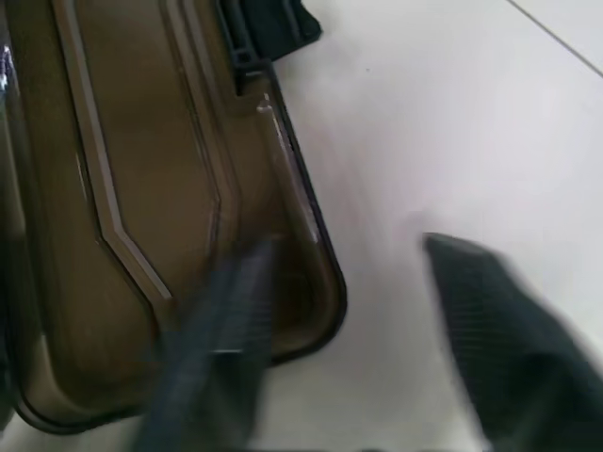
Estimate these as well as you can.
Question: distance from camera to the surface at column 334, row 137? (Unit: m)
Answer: About 0.124 m.

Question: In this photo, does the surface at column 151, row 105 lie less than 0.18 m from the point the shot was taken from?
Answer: Yes.

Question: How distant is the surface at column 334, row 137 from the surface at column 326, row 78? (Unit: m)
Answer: About 0.023 m.

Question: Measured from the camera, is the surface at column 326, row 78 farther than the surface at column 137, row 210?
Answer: Yes.

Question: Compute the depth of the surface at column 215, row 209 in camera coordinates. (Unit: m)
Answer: About 0.109 m.

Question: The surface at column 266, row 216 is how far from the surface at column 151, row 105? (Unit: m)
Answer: About 0.052 m.

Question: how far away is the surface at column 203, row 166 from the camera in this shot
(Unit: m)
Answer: About 0.112 m.

